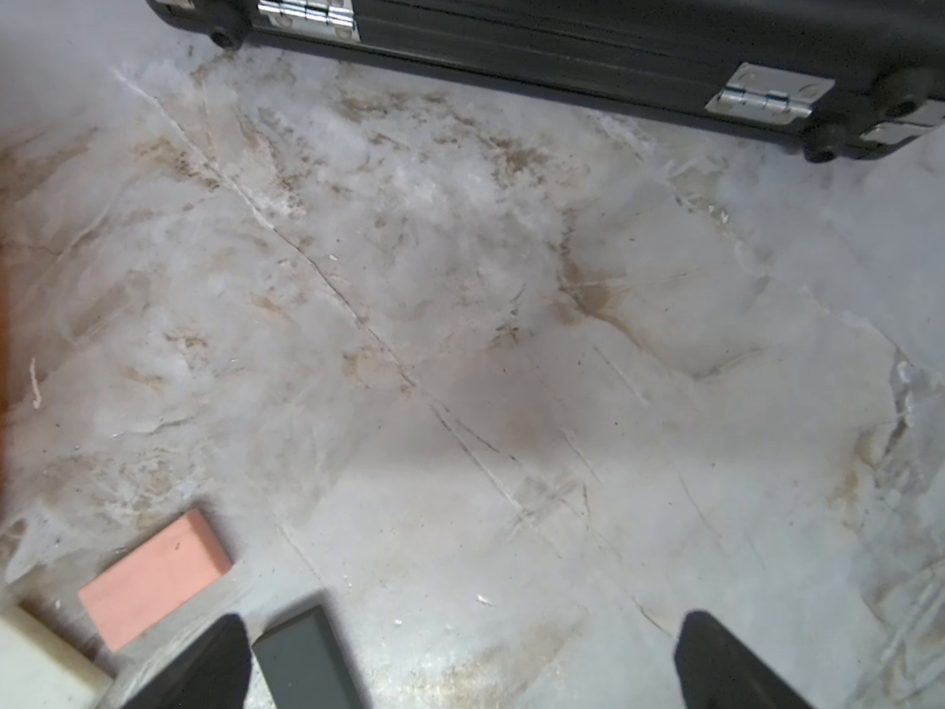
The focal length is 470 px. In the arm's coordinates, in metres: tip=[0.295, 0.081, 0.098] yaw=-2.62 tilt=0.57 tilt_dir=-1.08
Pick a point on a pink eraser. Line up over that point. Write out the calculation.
Pink eraser: pixel (154, 578)
Where the gripper would land: (464, 538)
Offset right in the picture ≈ -0.109 m
Offset up in the picture ≈ -0.010 m
Picture right, in the arm's axes = (cos(yaw), sin(yaw)) = (cos(-2.62), sin(-2.62)) = (-0.867, -0.498)
Picture up, in the arm's axes = (-sin(yaw), cos(yaw)) = (0.498, -0.867)
Move = offset right × picture right + offset up × picture up = -0.109 × (-0.867, -0.498) + (-0.010) × (0.498, -0.867) = (0.090, 0.063) m
Goal = tip + move = (0.295, 0.081) + (0.090, 0.063) = (0.385, 0.144) m
Distance to move = √(0.090² + 0.063²) = 0.110 m
Lined up already (within 0.02 m)? 0.110 ≥ 0.02, so no
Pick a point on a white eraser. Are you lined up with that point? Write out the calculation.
White eraser: pixel (28, 675)
Where the gripper would land: (464, 538)
Offset right in the picture ≈ -0.150 m
Offset up in the picture ≈ -0.040 m
Picture right, in the arm's axes = (cos(yaw), sin(yaw)) = (cos(-2.62), sin(-2.62)) = (-0.867, -0.498)
Picture up, in the arm's axes = (-sin(yaw), cos(yaw)) = (0.498, -0.867)
Move = offset right × picture right + offset up × picture up = -0.150 × (-0.867, -0.498) + (-0.040) × (0.498, -0.867) = (0.110, 0.109) m
Goal = tip + move = (0.295, 0.081) + (0.110, 0.109) = (0.405, 0.190) m
Distance to move = √(0.110² + 0.109²) = 0.155 m
Lined up (within 0.02 m)? 0.155 ≥ 0.02, so no
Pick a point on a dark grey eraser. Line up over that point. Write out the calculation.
Dark grey eraser: pixel (311, 682)
Where the gripper would land: (464, 538)
Offset right in the picture ≈ -0.054 m
Offset up in the picture ≈ -0.043 m
Picture right, in the arm's axes = (cos(yaw), sin(yaw)) = (cos(-2.62), sin(-2.62)) = (-0.867, -0.498)
Picture up, in the arm's axes = (-sin(yaw), cos(yaw)) = (0.498, -0.867)
Move = offset right × picture right + offset up × picture up = -0.054 × (-0.867, -0.498) + (-0.043) × (0.498, -0.867) = (0.025, 0.064) m
Goal = tip + move = (0.295, 0.081) + (0.025, 0.064) = (0.320, 0.145) m
Distance to move = √(0.025² + 0.064²) = 0.069 m
Lined up already (within 0.02 m)? 0.069 ≥ 0.02, so no
